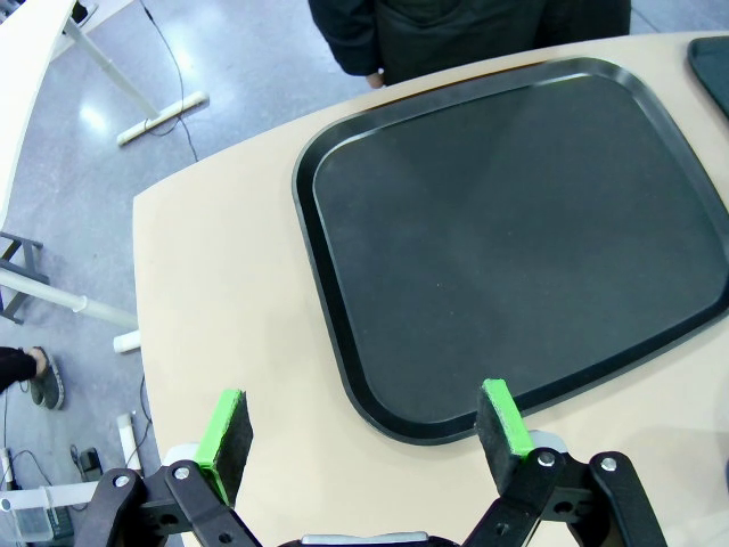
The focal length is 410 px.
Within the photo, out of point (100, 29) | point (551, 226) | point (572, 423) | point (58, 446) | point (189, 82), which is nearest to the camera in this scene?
point (572, 423)

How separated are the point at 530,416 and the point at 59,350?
1.847m

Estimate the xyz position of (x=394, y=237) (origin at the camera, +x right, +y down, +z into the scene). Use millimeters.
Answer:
(23, -32, 306)

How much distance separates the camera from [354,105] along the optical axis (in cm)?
35.1

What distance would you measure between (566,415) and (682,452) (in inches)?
4.23

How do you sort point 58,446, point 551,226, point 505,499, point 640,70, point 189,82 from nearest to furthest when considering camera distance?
point 505,499
point 551,226
point 640,70
point 58,446
point 189,82

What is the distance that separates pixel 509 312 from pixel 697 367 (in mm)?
163

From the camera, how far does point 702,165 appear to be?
0.857ft

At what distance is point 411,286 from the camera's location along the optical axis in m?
0.293

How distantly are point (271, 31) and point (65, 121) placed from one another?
1.395m

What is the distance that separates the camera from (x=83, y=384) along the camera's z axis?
4.421ft

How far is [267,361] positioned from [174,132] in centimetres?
166.0

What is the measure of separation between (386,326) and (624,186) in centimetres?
22.4

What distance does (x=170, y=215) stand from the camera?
1.170ft

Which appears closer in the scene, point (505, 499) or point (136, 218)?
point (505, 499)

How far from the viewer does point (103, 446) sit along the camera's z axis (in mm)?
1260

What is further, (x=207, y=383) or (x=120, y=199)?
(x=120, y=199)

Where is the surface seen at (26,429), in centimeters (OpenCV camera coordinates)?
(-157.4, 69.5, 136.4)

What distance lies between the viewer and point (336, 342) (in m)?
0.277

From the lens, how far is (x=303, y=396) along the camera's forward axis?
0.286 m

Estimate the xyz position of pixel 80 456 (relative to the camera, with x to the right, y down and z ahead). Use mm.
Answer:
(-1102, 685, 1228)

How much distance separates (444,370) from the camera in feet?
0.890

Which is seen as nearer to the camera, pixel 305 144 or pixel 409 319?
pixel 409 319
